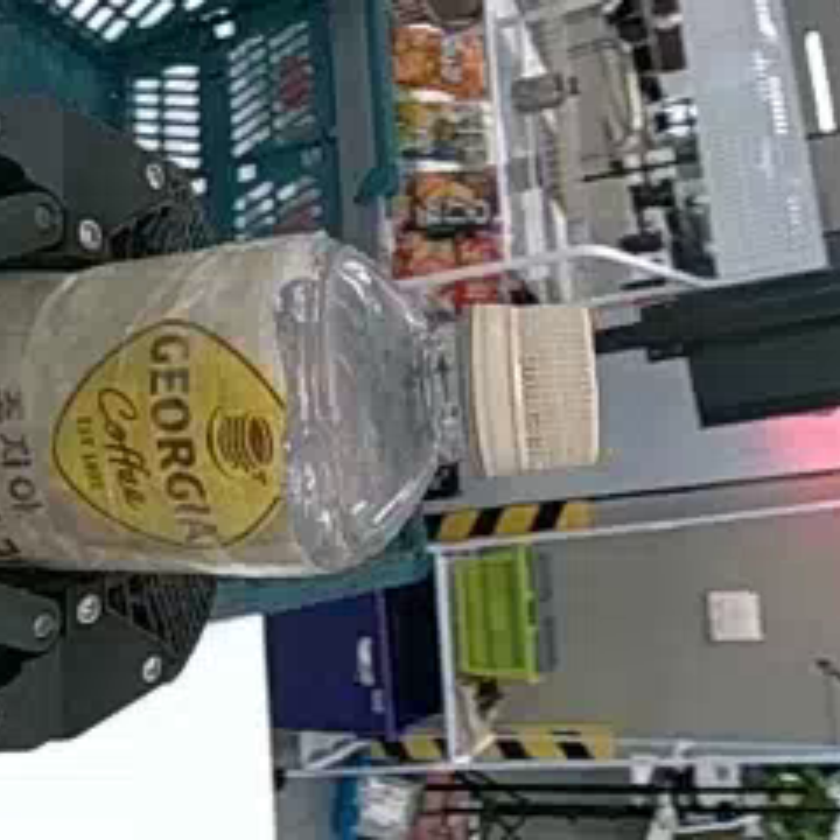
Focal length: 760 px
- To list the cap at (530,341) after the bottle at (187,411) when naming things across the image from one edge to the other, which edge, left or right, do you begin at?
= left
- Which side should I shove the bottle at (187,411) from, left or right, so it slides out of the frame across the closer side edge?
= right
